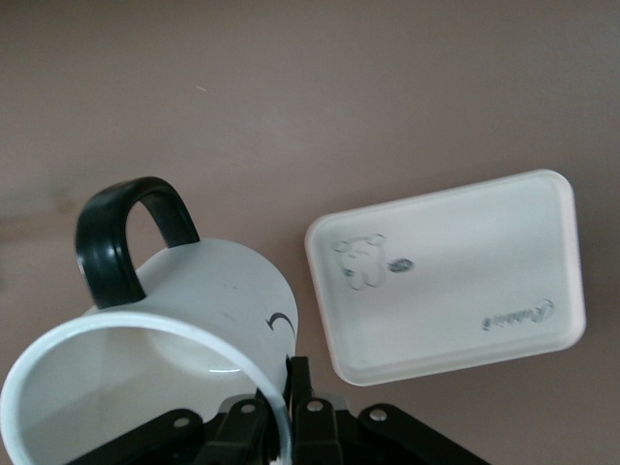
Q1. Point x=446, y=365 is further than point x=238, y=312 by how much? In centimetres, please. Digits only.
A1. 33.7

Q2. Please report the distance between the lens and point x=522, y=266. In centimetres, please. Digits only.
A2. 44.3

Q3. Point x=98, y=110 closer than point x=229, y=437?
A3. No.

